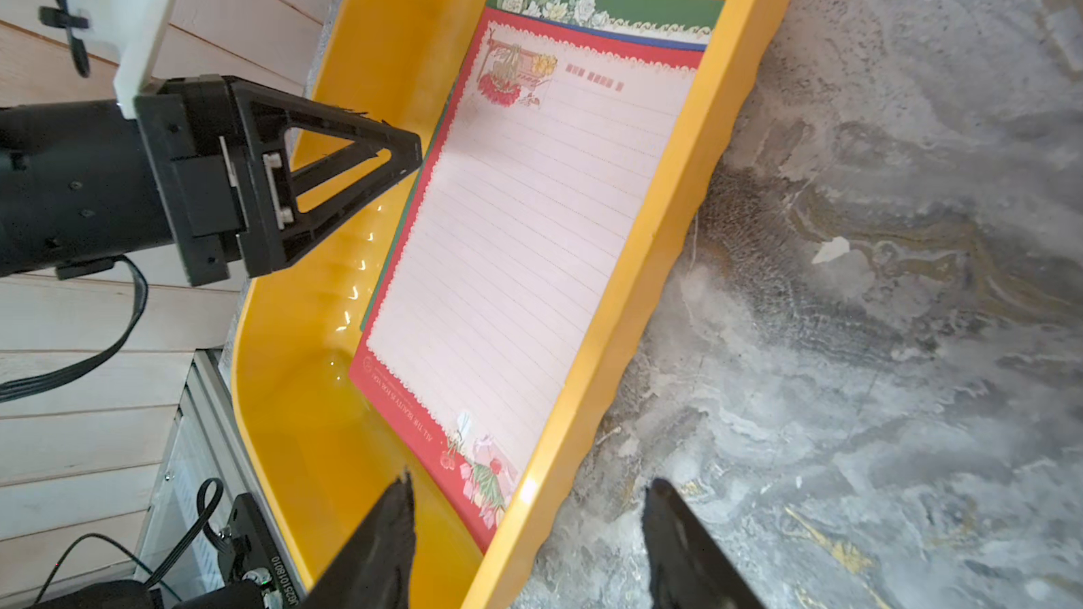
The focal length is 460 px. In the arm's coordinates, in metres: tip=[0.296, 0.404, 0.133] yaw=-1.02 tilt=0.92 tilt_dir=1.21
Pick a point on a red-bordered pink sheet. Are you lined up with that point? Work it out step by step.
Red-bordered pink sheet: at (525, 241)
Spot straight below the gripper: (533, 508)
Error right in the image: about -0.089 m
Error up in the image: about 0.085 m
Image right, in the arm's axes = (cos(yaw), sin(yaw)) = (cos(-1.02), sin(-1.02)) = (0.523, -0.852)
Image up, in the arm's axes = (-sin(yaw), cos(yaw)) = (0.852, 0.523)
Move = error right * image right + error up * image up = -0.089 * (0.523, -0.852) + 0.085 * (0.852, 0.523) = (0.026, 0.120) m
New position = tip + move = (0.296, 0.404) + (0.026, 0.120) = (0.322, 0.524) m
Distance to move = sqrt(0.026^2 + 0.120^2) = 0.123 m
Lined up (within 0.02 m)? 0.123 >= 0.02, so no
